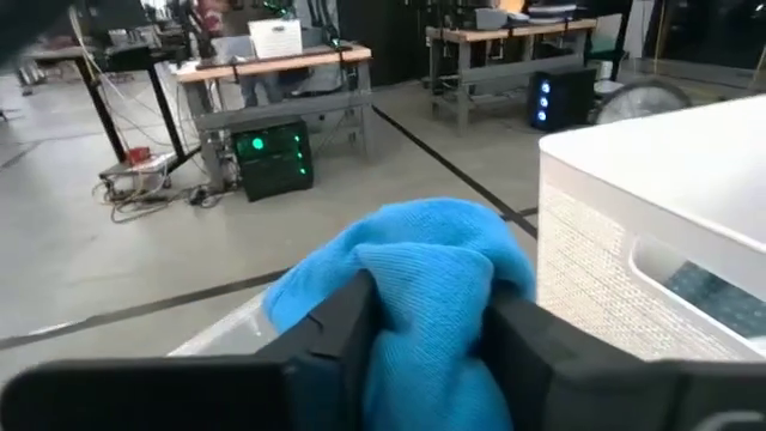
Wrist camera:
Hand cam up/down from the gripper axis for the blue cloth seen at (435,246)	Up.
